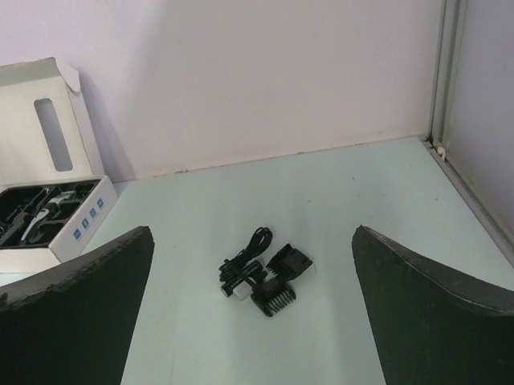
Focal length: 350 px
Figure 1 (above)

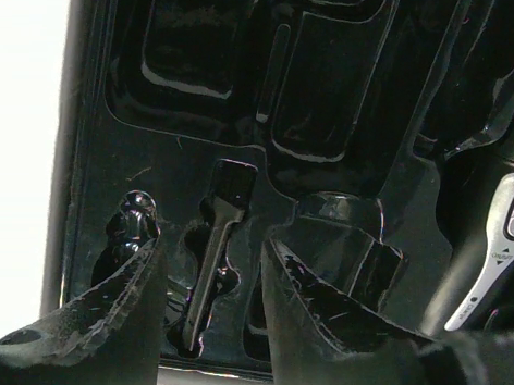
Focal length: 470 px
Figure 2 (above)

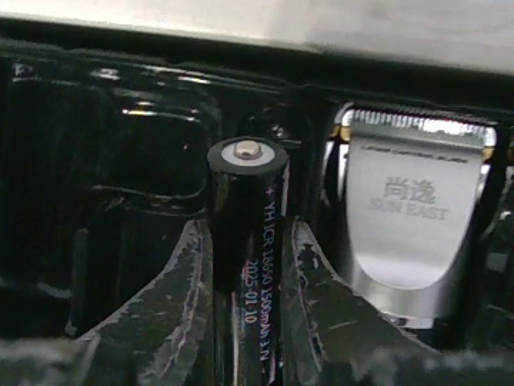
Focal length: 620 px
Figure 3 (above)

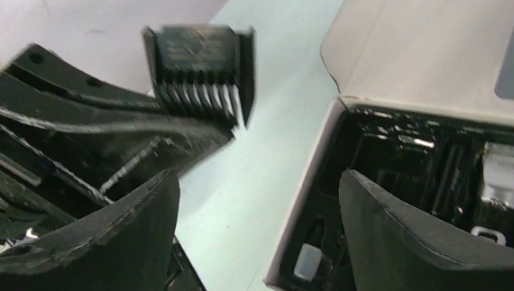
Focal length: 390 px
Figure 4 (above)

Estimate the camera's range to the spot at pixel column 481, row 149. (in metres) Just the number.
0.337
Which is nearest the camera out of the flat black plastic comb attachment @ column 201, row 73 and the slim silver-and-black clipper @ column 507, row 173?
flat black plastic comb attachment
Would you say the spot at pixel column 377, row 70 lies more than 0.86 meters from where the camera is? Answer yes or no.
No
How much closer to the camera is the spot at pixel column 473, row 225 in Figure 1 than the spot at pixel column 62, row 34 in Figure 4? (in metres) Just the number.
0.159
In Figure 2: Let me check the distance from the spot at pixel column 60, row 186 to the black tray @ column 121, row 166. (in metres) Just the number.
0.021
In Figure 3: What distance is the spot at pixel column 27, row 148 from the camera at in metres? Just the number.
0.227
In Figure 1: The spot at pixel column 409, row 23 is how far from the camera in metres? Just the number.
0.608
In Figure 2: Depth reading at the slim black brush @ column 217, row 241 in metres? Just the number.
0.170
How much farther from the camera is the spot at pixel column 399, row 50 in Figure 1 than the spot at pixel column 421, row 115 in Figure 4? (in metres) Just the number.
0.267
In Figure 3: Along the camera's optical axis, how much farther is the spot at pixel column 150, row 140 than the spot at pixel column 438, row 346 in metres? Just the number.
0.041
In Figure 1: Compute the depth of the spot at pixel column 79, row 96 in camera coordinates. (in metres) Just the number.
0.664
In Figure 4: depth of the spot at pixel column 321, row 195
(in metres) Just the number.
0.391
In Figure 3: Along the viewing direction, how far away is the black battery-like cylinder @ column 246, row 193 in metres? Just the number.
0.126
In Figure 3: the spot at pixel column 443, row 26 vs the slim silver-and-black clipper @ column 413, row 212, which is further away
slim silver-and-black clipper @ column 413, row 212
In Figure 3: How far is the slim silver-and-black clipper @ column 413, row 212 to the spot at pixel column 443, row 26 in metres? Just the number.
0.052
